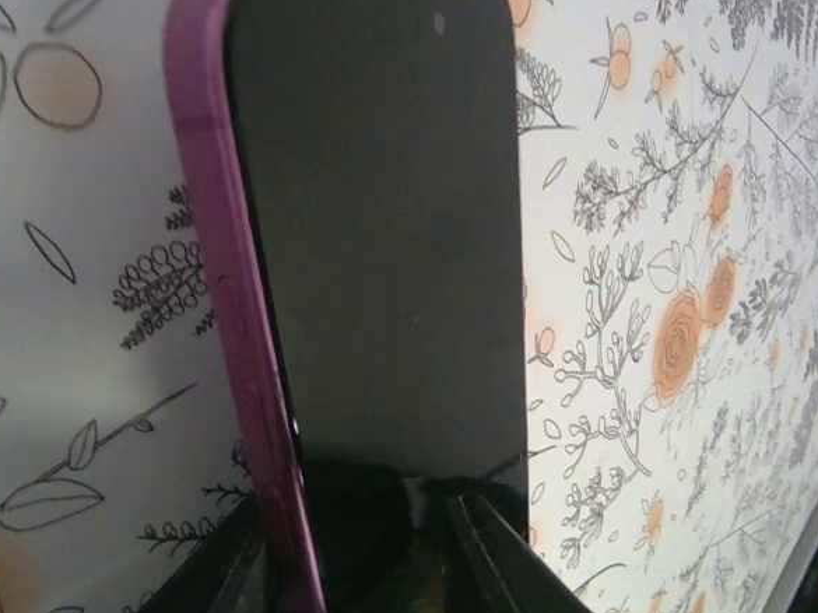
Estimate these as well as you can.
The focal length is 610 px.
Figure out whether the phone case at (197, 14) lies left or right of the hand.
left

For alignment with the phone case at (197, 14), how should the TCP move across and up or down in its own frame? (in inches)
left 0.8, up 2.9

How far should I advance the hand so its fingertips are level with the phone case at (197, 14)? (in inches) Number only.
0.2

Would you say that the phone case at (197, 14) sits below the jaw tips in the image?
no

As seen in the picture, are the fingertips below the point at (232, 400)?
yes

